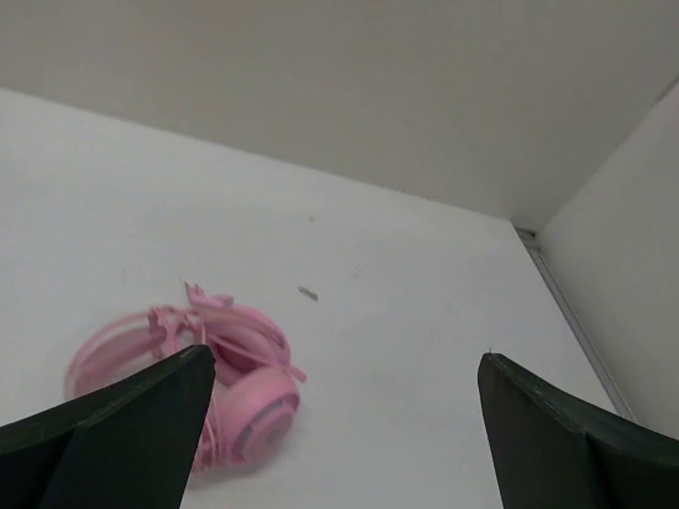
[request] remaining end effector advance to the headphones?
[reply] 4.7 in
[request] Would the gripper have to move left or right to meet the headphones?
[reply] Left
